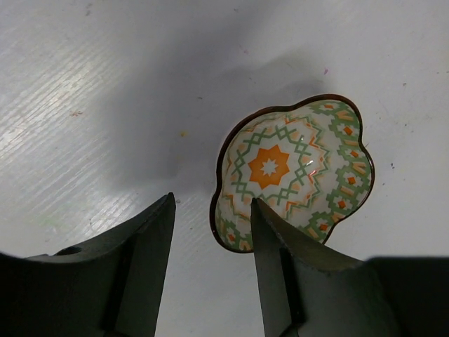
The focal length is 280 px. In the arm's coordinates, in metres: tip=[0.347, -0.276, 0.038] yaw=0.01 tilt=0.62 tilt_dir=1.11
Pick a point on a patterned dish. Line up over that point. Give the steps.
Patterned dish: pixel (291, 173)
Where the gripper would land: (212, 202)
Gap right in the picture ~ 0.059 m
Gap up in the picture ~ 0.005 m
Picture right, in the arm's axes = (cos(yaw), sin(yaw)) = (cos(0.01), sin(0.01)) = (1.000, 0.010)
Picture up, in the arm's axes = (-sin(yaw), cos(yaw)) = (-0.010, 1.000)
Move = gap right * picture right + gap up * picture up = 0.059 * (1.000, 0.010) + 0.005 * (-0.010, 1.000) = (0.059, 0.006) m
Goal = tip + move = (0.347, -0.276) + (0.059, 0.006) = (0.406, -0.270) m
Length of the move = sqrt(0.059**2 + 0.006**2) = 0.059 m
Lined up already (within 0.02 m)? 0.059 >= 0.02, so no
